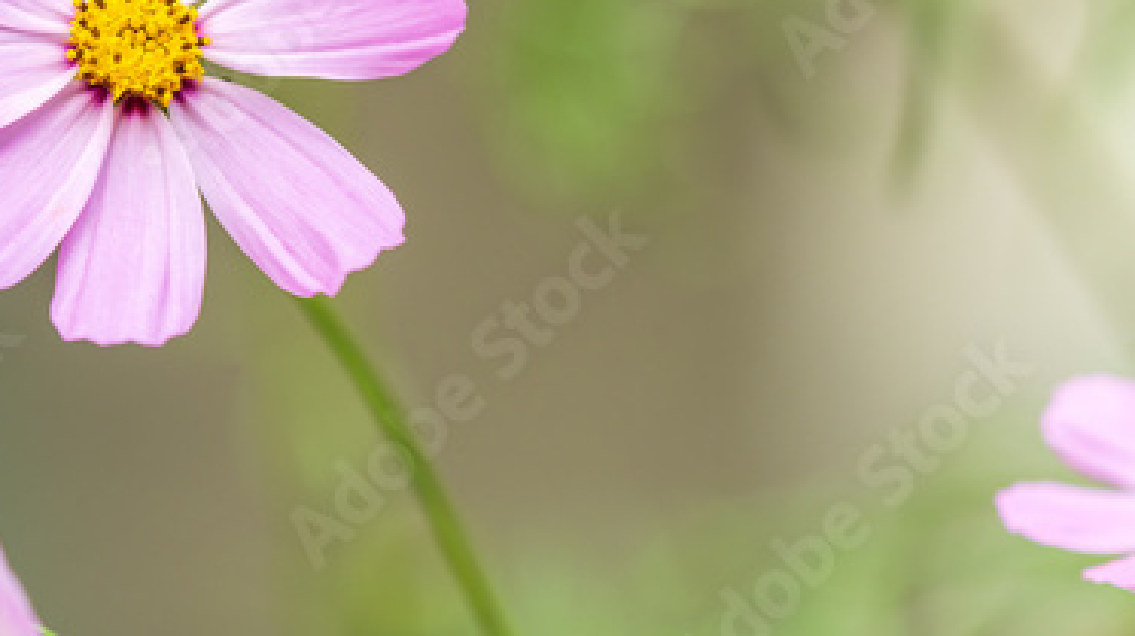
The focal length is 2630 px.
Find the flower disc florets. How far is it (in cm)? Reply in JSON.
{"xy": [135, 41], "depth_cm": 29.0}
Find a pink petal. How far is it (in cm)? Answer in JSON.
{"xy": [342, 7], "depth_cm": 28.3}
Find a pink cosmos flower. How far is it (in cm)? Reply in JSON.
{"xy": [132, 47], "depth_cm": 29.0}
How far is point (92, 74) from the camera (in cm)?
29.3
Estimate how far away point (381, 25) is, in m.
0.28
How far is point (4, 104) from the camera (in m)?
0.28
